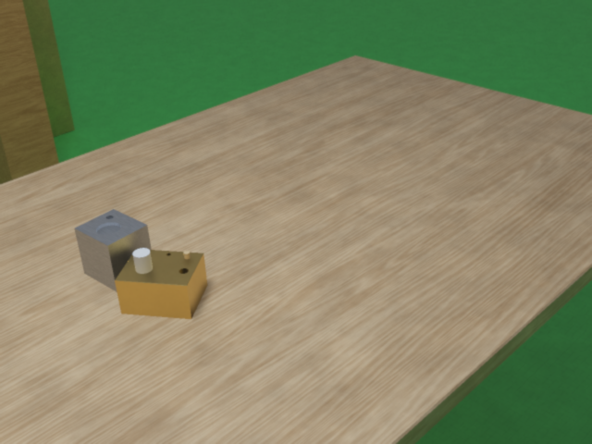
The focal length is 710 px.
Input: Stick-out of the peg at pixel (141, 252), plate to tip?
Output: 2.3 centimeters.
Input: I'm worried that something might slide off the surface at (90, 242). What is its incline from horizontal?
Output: 89°.
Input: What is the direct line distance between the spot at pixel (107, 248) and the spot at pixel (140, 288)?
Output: 7.3 centimeters.
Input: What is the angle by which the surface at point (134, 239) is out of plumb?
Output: 0°.
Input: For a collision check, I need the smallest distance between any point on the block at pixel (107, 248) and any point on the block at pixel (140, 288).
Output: 0.5 centimeters.
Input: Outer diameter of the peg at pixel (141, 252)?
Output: 2.1 centimeters.
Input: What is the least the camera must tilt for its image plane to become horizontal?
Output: 60°.
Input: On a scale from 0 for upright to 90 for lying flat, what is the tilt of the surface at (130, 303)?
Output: 0°.
